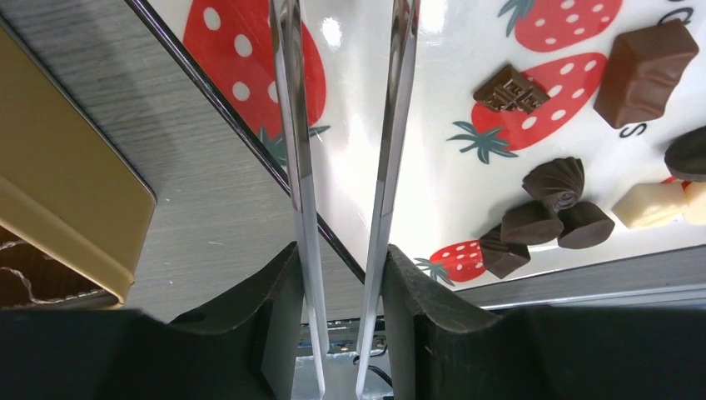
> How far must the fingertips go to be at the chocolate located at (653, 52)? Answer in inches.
5.2
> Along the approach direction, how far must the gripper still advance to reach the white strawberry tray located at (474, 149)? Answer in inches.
2.0
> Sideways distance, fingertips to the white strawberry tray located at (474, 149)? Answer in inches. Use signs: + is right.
+2.5
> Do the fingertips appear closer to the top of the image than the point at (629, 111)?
no
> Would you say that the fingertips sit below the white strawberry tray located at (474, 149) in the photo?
yes
